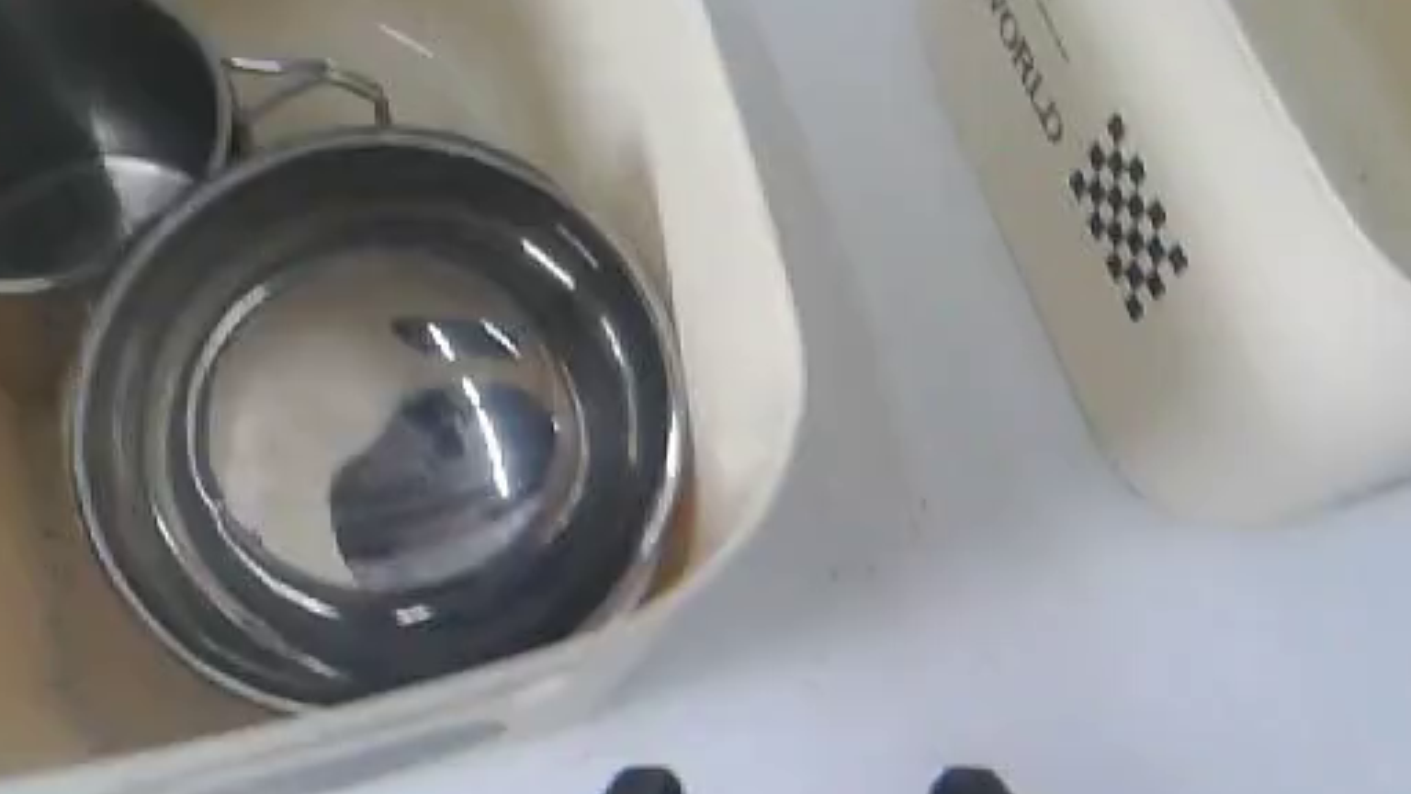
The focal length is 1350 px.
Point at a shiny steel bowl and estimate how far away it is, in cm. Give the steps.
Pixel: (373, 425)
Endpoints: (76, 485), (668, 330)
Span in pixels = √((668 − 76)² + (485 − 330)²) = 612 px
Real span ≈ 11.7 cm
Distance from the camera = focal length × real span / span in pixels = 1350 × 11.7 / 612 = 25.8 cm
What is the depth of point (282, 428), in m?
0.272
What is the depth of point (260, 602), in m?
0.263
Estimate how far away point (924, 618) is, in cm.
37.3
